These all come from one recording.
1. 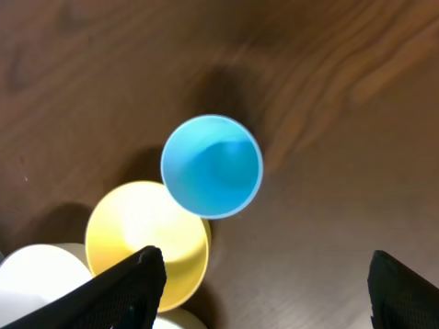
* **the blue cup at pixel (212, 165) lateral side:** left
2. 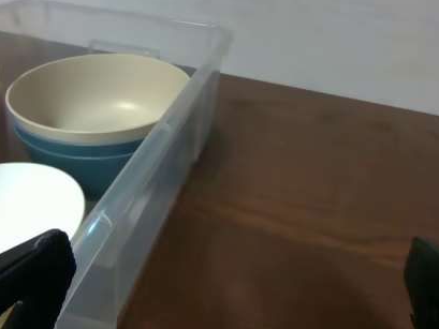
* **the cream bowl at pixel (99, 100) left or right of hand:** left
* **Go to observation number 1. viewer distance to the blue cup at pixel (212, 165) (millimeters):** 297
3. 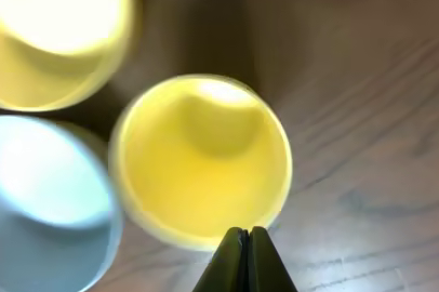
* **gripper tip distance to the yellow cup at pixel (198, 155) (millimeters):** 138
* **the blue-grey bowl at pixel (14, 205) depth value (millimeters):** 256
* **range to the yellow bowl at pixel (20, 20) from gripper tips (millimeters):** 225
